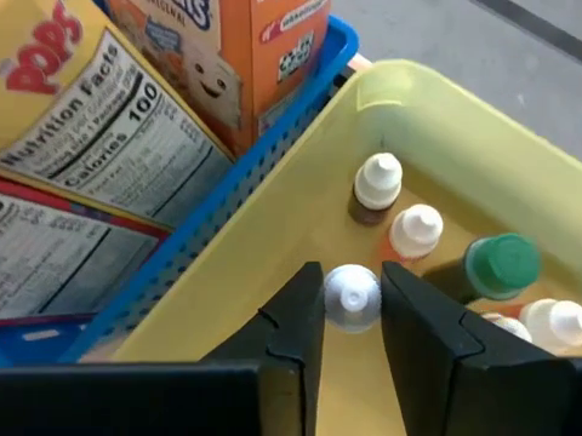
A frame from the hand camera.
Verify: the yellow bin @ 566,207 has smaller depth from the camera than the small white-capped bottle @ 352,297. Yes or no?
No.
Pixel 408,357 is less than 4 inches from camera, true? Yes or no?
Yes.
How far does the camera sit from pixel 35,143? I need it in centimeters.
8.3 centimeters.
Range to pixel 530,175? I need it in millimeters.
121 millimeters.
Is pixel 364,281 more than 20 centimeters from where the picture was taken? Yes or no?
No.
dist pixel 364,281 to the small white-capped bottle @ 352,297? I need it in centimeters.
0.5 centimeters.
